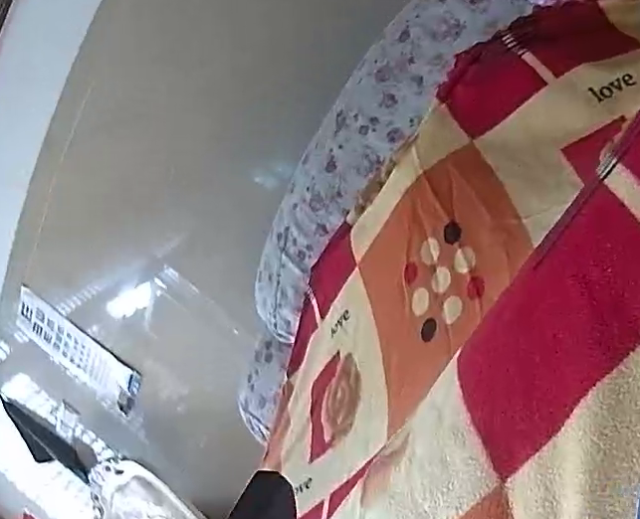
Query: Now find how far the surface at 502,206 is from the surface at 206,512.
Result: 63.5 inches
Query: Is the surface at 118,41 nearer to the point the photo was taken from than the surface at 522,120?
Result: no
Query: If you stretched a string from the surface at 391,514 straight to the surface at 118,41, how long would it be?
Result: 59.4 inches
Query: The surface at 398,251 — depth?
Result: 32.8 inches
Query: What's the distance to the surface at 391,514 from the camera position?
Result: 12.5 inches
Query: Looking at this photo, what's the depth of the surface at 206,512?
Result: 74.8 inches
